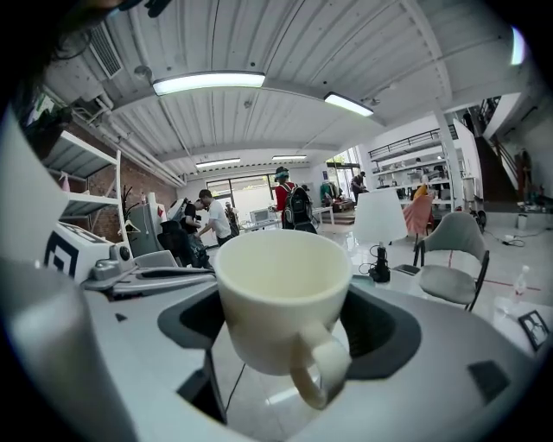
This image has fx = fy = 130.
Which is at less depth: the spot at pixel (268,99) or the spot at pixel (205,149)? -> the spot at pixel (268,99)
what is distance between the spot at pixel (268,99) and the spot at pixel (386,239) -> about 2.61 m
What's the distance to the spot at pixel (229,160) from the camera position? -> about 3.11 m
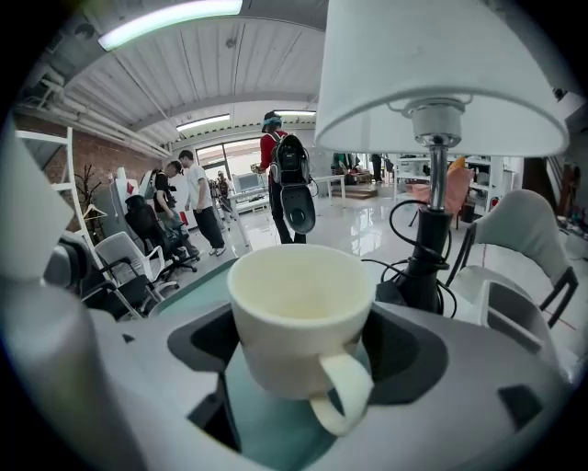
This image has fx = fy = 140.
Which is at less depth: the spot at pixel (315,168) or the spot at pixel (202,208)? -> the spot at pixel (202,208)
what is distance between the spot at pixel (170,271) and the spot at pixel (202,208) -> about 0.97 m
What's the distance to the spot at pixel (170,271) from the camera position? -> about 1.44 m
